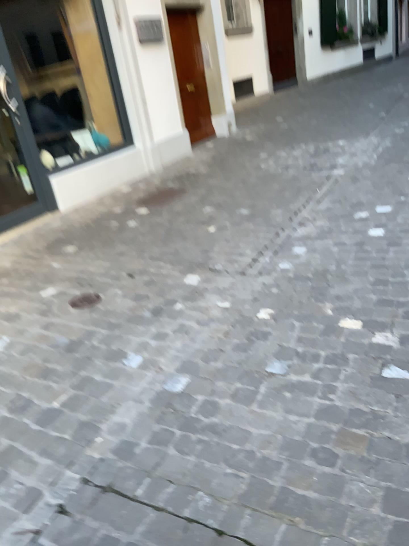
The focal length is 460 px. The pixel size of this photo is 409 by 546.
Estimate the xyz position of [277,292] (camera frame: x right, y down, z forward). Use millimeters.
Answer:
(405, 139, 2520)

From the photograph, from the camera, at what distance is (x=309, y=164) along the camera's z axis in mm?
4750

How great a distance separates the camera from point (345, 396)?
1.70 metres

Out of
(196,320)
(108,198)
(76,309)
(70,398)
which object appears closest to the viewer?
(70,398)

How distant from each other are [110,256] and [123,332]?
3.55ft

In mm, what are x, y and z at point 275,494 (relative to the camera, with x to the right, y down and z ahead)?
(217, 692, 1389)

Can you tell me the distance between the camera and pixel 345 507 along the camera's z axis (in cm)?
131

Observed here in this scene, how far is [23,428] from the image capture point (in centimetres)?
185

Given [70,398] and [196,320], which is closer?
[70,398]

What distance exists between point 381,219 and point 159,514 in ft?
8.03

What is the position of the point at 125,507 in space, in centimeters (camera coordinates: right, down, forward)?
(-25, 77, 146)

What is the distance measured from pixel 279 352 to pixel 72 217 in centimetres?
290

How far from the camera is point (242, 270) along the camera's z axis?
9.29ft

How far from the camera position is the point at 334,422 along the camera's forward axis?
62.8 inches

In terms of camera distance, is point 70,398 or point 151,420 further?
point 70,398

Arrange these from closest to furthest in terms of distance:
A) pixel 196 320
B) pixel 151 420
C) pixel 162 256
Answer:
pixel 151 420
pixel 196 320
pixel 162 256

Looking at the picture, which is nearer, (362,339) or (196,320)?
(362,339)

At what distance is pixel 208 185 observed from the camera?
4578 mm

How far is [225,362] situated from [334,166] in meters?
3.11

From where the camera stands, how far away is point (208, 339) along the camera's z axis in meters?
2.23

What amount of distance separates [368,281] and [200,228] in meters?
1.51

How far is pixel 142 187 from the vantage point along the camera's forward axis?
191 inches

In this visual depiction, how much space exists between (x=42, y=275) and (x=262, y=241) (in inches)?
61.4
